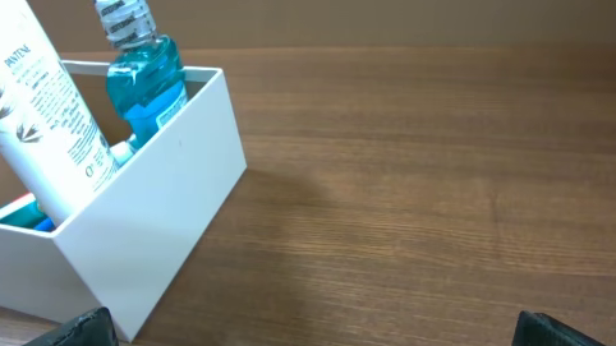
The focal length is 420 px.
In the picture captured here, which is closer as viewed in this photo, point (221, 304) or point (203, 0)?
point (221, 304)

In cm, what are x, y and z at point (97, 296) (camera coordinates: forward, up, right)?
(23.5, -7.0, -11.8)

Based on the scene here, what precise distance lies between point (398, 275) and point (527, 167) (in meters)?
0.169

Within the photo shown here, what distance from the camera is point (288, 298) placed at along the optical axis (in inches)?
11.19

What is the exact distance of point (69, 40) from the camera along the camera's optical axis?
689mm

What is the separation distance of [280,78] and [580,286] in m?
0.405

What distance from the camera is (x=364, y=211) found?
34.1 cm

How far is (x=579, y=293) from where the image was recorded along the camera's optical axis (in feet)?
0.857

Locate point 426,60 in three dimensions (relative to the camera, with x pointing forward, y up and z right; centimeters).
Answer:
(54.3, 14.9, 15.7)

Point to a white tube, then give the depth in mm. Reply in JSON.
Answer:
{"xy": [30, 90], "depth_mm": 203}

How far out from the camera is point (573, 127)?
1.313ft

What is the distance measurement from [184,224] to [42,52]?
14.3 cm

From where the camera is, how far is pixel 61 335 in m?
0.077

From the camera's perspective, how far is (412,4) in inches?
21.67

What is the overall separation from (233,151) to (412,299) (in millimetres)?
195

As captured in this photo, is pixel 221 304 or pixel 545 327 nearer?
pixel 545 327

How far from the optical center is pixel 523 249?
29.3cm

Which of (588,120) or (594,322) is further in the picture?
(588,120)
